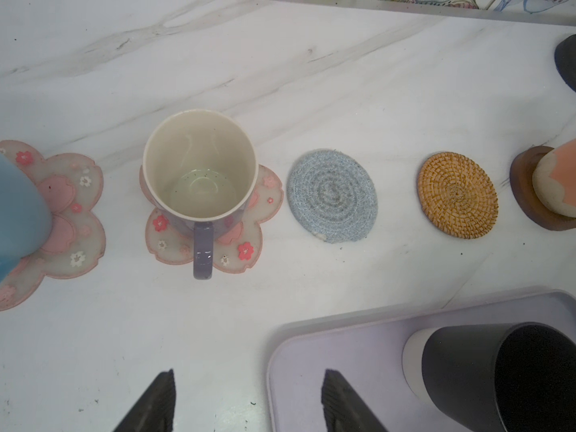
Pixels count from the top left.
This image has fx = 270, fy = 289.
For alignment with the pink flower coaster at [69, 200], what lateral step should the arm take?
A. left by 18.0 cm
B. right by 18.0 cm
A.
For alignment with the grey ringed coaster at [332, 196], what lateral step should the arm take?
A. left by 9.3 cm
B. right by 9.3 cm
B.
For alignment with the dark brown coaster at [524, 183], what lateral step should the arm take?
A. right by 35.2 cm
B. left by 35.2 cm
A.
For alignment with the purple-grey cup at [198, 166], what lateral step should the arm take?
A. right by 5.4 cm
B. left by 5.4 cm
B.
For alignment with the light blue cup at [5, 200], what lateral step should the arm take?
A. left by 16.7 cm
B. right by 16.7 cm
A.
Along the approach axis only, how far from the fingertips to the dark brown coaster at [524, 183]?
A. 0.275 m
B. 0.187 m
A.
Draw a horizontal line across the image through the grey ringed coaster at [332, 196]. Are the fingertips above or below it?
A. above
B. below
B.
